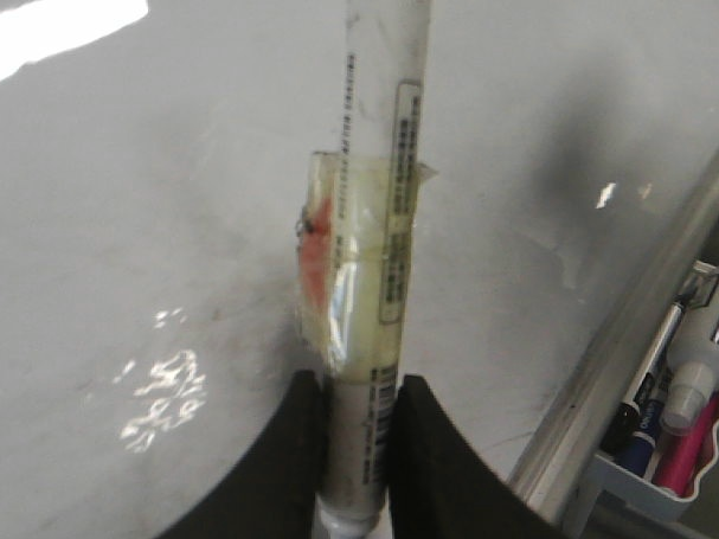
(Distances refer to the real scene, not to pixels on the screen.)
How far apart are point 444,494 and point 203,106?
4.85 inches

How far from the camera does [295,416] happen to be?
0.094m

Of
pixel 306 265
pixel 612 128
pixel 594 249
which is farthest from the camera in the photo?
pixel 612 128

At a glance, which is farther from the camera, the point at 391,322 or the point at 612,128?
the point at 612,128

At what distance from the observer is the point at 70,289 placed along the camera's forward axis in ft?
0.430

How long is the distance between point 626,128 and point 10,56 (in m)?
0.250

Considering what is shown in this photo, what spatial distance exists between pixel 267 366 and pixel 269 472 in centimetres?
7.2

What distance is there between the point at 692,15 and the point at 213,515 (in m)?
0.392

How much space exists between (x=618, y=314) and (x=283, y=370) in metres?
0.148

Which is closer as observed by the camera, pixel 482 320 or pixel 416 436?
pixel 416 436

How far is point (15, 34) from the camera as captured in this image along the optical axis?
5.40 inches

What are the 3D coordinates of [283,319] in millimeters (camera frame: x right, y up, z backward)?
(-20, -13, -156)

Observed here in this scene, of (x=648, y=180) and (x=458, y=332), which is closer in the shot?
(x=458, y=332)

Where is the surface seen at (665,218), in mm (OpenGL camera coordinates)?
(142, 24, -273)

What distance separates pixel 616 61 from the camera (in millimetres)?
285

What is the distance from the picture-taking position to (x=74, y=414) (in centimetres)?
12.4

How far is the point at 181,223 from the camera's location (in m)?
0.148

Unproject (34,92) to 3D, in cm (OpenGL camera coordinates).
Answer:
(-7.6, 4.1, -13.7)

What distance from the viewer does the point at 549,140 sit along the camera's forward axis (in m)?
0.240

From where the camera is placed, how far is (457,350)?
186mm

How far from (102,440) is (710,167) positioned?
31.3 cm

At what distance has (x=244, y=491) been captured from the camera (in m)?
0.074

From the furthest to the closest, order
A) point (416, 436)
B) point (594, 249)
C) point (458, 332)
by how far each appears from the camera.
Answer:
point (594, 249), point (458, 332), point (416, 436)
